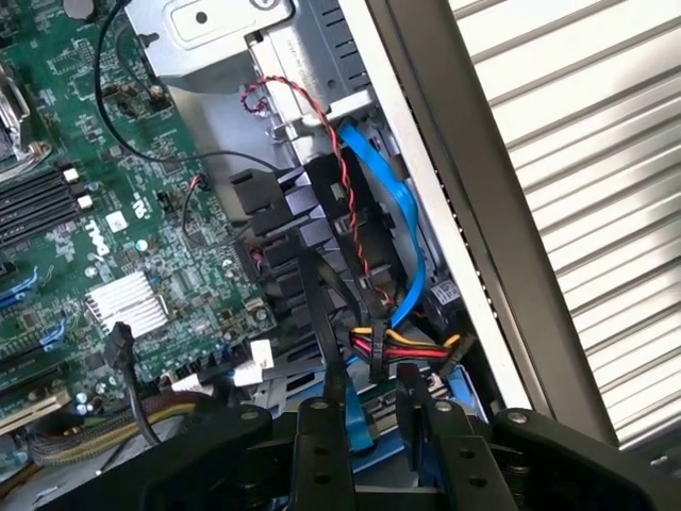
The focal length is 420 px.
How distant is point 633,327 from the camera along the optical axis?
1.306 ft

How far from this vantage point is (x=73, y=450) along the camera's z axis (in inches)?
9.43

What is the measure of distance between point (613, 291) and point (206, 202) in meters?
0.37

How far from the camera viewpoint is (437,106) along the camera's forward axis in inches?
7.02

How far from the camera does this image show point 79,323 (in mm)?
315

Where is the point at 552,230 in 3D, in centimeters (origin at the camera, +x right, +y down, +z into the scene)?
(19.3, -2.7, 37.8)

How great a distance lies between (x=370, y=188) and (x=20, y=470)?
12.92 inches

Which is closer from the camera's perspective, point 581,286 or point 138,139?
point 138,139

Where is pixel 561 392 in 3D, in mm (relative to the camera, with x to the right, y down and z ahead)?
(104, 62, 196)

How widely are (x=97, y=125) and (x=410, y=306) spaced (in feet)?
0.86

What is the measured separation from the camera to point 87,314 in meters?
0.31

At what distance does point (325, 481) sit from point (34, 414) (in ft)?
1.06

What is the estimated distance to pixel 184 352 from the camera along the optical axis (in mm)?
326

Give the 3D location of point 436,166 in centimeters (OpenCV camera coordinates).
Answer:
(4.2, -4.0, 18.1)

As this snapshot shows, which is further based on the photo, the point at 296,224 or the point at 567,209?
the point at 567,209

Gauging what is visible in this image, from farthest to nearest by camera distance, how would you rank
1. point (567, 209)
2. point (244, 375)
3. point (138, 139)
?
point (567, 209), point (138, 139), point (244, 375)

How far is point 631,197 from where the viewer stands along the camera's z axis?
0.38 metres

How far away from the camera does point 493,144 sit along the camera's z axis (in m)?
0.18

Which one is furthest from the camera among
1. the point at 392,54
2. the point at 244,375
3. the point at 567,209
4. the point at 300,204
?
the point at 567,209

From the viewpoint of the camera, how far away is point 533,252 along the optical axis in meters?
0.19

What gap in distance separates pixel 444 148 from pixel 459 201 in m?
0.02

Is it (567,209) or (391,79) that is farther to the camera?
(567,209)

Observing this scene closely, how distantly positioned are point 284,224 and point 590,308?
308 millimetres
